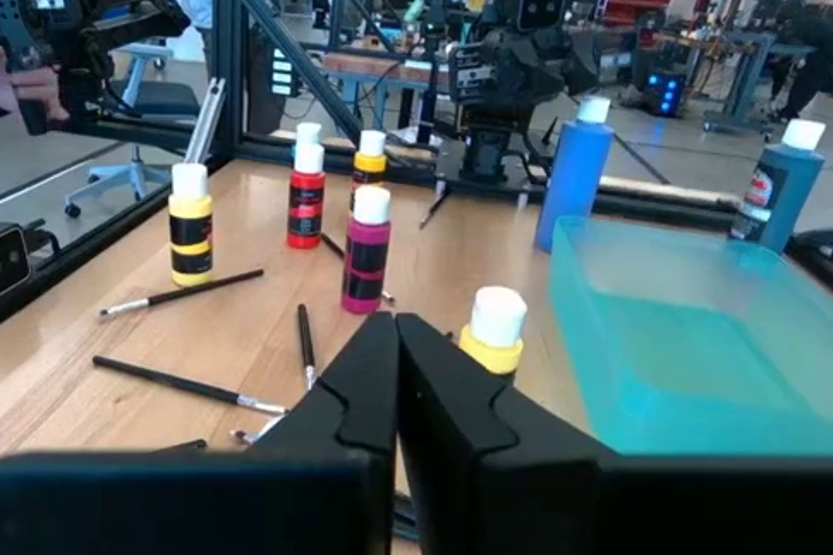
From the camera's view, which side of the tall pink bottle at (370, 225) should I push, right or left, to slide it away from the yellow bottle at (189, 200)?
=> left
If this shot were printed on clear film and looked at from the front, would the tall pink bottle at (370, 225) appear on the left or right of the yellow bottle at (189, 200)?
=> right
